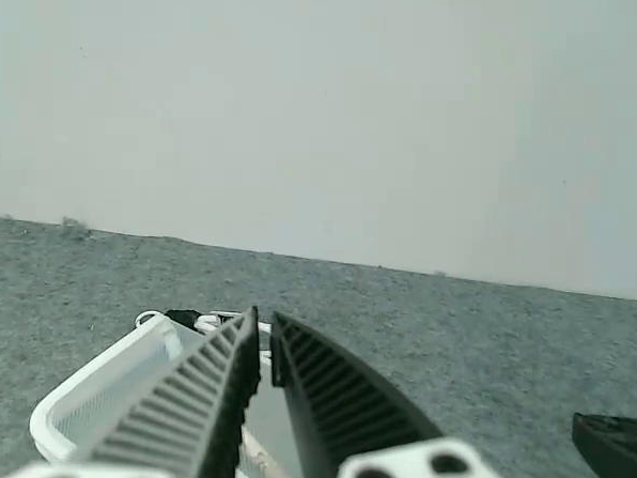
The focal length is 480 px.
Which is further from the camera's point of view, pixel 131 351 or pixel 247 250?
pixel 247 250

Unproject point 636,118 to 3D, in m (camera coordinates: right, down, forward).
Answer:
(0.333, -0.126, 0.514)

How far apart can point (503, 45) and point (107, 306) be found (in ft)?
1.633

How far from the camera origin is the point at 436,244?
62.1 centimetres

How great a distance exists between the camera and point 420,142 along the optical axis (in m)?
0.550

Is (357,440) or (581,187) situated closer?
(357,440)

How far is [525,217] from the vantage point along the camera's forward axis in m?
0.593

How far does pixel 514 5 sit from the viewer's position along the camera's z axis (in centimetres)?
47.3

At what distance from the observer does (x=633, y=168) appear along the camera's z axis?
54.4cm

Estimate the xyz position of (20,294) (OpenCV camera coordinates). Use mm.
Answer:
(-324, 60, 521)

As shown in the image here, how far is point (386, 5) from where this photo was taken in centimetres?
47.5

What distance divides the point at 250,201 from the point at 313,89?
0.165 m

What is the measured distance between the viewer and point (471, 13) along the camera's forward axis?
478 millimetres

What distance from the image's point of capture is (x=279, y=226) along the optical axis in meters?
0.623

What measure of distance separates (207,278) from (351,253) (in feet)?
0.616

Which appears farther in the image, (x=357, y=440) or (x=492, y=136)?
(x=492, y=136)

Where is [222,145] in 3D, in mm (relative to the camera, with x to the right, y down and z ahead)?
(-113, -110, 570)

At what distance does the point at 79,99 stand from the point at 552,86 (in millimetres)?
520

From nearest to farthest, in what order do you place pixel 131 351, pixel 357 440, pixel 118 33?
pixel 357 440 → pixel 131 351 → pixel 118 33

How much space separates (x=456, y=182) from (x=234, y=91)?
0.908ft

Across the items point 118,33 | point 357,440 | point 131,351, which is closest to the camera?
point 357,440

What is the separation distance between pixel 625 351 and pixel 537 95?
30.7 cm

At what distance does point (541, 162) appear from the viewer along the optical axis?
0.554 m
